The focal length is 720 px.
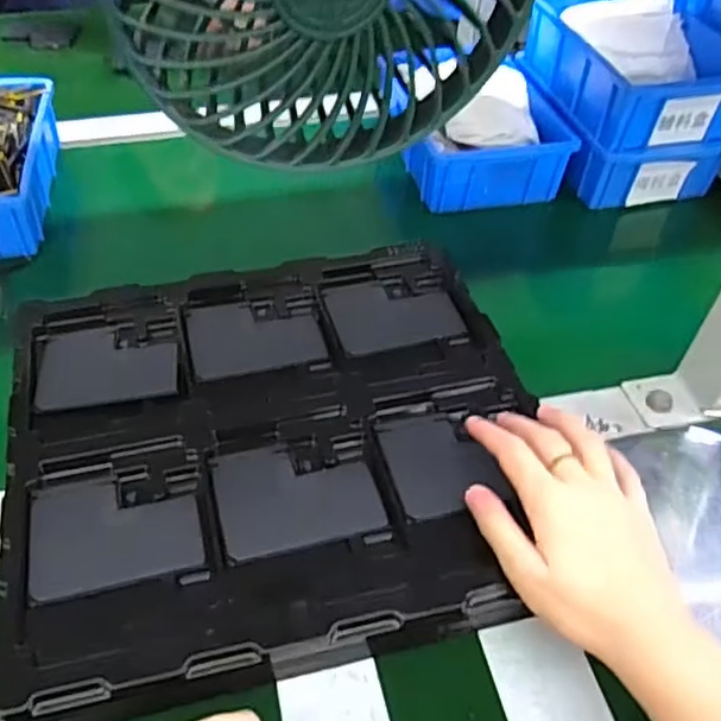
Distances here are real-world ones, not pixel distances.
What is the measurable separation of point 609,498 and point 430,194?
341 mm

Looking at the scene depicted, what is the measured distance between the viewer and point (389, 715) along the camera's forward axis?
0.368 m

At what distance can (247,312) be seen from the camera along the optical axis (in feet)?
1.684

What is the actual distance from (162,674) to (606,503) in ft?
0.789

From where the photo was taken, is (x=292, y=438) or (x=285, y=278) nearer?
(x=292, y=438)

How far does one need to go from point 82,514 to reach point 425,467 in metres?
0.199

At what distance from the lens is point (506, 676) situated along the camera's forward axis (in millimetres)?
386

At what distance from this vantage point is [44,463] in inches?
16.13

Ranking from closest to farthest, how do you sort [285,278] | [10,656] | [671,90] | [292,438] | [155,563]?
[10,656] < [155,563] < [292,438] < [285,278] < [671,90]

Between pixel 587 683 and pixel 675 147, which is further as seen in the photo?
pixel 675 147

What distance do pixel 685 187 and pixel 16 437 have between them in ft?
2.033

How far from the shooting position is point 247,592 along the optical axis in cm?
37.1

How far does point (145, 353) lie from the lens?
474 millimetres

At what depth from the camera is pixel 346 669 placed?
381 millimetres

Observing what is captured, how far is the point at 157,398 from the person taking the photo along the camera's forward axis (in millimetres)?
452

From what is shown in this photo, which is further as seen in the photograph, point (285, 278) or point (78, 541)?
point (285, 278)

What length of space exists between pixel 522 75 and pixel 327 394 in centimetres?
43.8

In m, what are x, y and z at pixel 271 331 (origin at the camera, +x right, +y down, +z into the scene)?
(-0.064, -0.021, 0.507)

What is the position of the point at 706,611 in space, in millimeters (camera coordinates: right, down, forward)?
(191, 138, 418)

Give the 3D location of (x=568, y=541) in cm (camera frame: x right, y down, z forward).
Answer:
(10.2, 8.9, 36.8)

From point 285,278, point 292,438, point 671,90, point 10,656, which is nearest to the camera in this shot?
point 10,656

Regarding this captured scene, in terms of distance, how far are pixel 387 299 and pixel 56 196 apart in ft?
1.178

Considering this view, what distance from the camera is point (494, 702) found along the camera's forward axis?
14.82 inches
